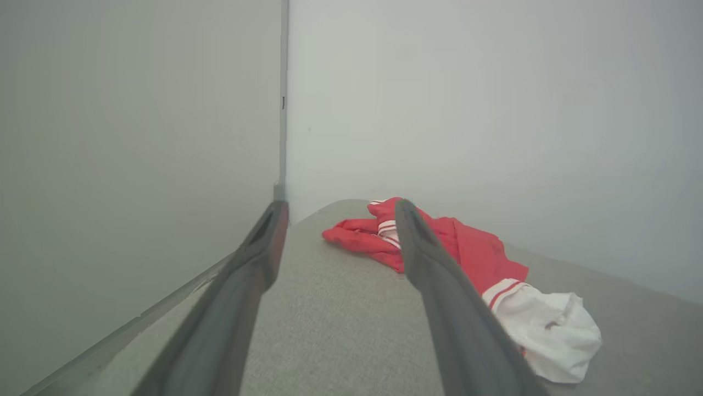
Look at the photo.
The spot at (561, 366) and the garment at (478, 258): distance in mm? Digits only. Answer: 133
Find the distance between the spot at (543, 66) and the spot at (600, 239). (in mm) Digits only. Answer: 385
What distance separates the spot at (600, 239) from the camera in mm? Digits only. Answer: 559
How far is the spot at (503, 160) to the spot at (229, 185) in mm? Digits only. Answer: 703
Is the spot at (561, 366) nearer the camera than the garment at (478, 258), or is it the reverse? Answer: spot at (561, 366)
